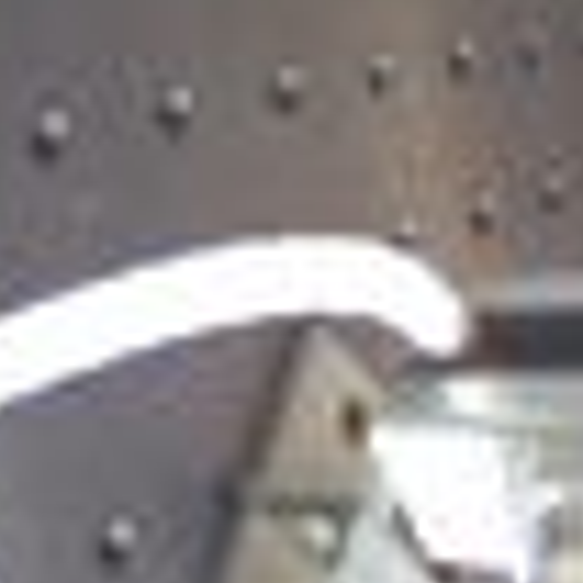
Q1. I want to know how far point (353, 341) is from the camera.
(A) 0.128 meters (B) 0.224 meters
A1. (B)

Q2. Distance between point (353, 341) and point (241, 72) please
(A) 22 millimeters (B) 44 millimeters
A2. (B)

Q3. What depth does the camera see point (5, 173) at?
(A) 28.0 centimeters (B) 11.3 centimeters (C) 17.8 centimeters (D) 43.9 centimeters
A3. (C)

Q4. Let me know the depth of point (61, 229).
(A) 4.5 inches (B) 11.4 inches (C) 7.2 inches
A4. (C)

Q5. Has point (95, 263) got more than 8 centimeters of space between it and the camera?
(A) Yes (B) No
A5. (A)

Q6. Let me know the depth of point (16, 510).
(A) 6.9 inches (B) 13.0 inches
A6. (A)

